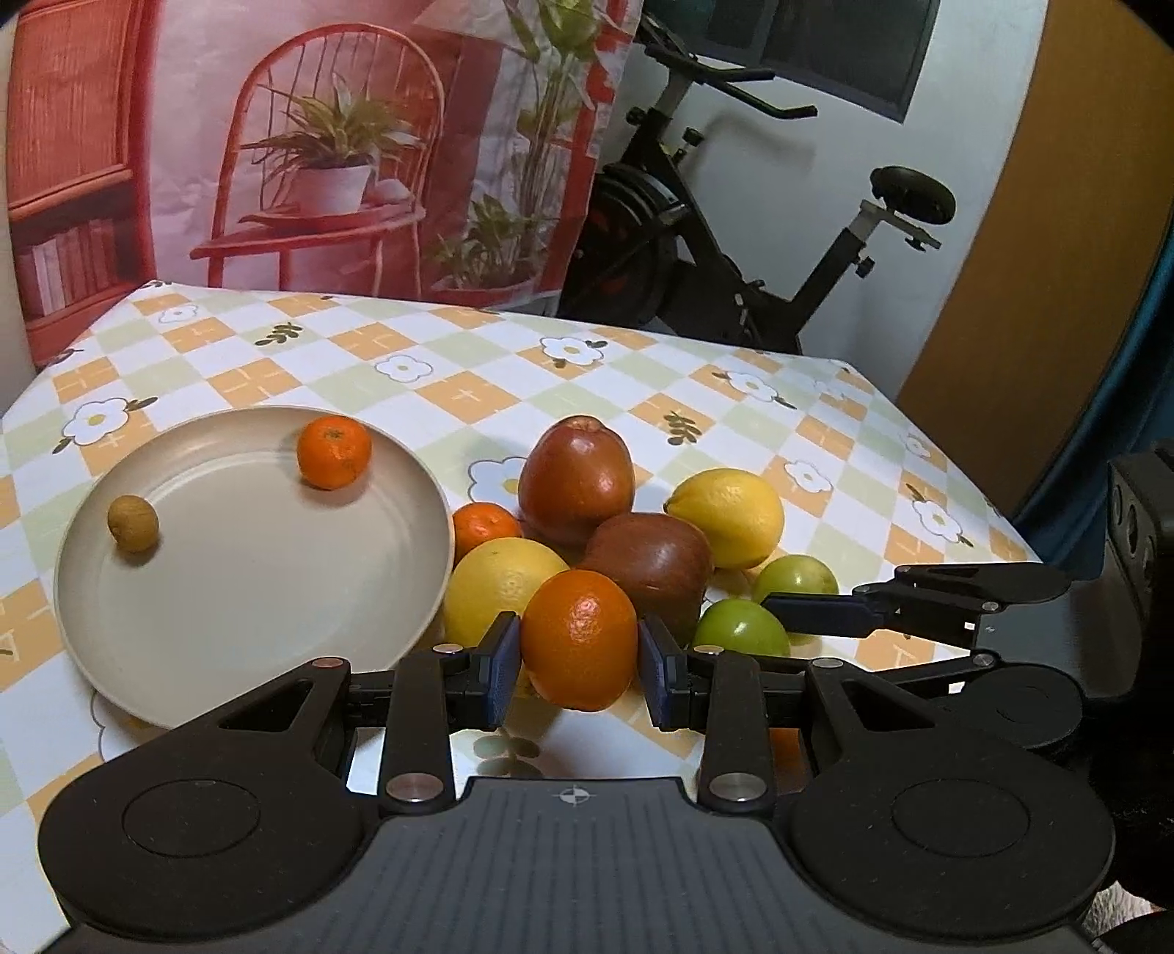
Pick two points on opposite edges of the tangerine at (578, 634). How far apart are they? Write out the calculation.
Actual size ≈ 4.1 cm
Endpoints: (578, 569), (578, 709)
Apparent size = 709 - 569 = 140 px
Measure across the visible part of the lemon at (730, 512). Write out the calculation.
Actual size ≈ 5.9 cm
Endpoints: (696, 474), (769, 555)
Apparent size = √((769 - 696)² + (555 - 474)²) = 109 px
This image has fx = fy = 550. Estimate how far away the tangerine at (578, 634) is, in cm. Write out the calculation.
Distance from the camera = focal length · actual size / apparent size = 550 · 4.1 / 140 = 16.1 cm
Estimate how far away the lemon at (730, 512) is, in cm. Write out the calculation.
Distance from the camera = focal length · actual size / apparent size = 550 · 5.9 / 109 = 29.8 cm
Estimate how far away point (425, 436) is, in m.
0.33
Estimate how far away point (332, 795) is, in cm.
5.5
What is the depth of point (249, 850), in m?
0.04
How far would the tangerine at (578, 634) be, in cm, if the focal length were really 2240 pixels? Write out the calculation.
Distance from the camera = focal length · actual size / apparent size = 2240 · 4.1 / 140 = 65.6 cm
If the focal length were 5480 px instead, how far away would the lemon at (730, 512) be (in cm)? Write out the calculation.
Distance from the camera = focal length · actual size / apparent size = 5480 · 5.9 / 109 = 296.6 cm
